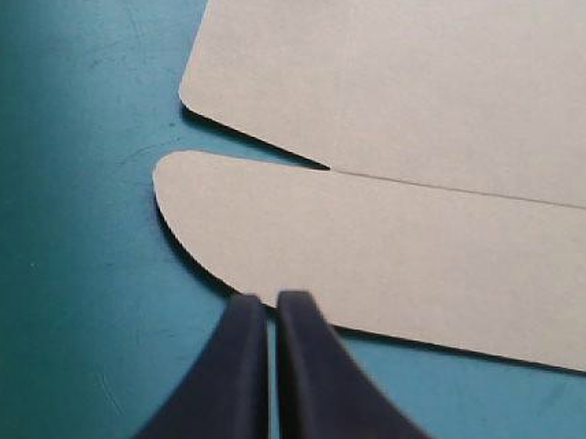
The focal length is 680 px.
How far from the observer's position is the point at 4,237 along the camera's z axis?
332 millimetres

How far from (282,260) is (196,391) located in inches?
9.94

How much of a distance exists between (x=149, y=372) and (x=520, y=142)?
255 mm

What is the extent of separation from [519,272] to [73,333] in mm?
216

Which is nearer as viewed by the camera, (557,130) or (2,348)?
(2,348)

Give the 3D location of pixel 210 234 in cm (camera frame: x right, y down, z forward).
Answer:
(-4.2, 0.8, 34.5)

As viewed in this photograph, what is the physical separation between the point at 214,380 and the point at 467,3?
1.582ft

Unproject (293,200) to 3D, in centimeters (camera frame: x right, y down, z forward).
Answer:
(0.0, -1.0, 36.5)

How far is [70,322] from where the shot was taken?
306 mm

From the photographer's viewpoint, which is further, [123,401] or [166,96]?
[166,96]

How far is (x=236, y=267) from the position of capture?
1.092ft

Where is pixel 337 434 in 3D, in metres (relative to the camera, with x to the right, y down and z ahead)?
(0.005, 0.023, 0.076)

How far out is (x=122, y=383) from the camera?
0.290 m

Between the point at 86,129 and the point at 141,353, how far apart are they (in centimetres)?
15.1

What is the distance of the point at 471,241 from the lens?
1.172ft

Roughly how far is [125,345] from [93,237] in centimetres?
6.4

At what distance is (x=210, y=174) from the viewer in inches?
14.63

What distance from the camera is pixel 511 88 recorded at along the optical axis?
446mm

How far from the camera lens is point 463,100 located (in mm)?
434

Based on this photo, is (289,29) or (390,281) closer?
(390,281)

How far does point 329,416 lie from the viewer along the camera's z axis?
8.0 cm
